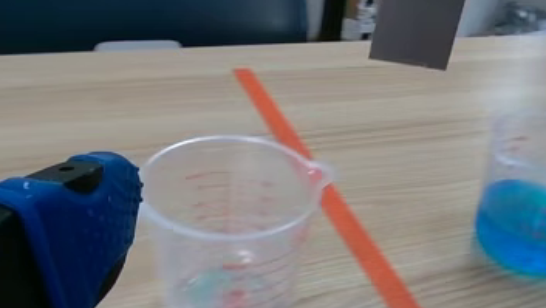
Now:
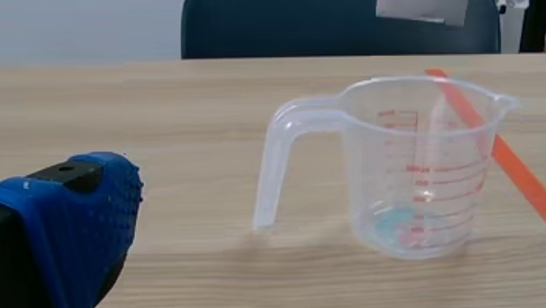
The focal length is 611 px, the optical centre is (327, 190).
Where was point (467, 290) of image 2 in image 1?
out of view
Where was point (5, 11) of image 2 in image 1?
out of view
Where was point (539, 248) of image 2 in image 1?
[358, 304]
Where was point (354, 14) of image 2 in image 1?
out of view
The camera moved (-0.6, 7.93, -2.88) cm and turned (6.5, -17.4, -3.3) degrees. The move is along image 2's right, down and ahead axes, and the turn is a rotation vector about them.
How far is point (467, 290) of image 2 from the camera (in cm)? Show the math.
Same point in image 1: out of view, so can't triangulate
Depth by eye ~ 33.2 cm
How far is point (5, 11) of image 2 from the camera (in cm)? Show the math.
Same point in image 1: out of view, so can't triangulate
Depth by eye ~ 120.3 cm
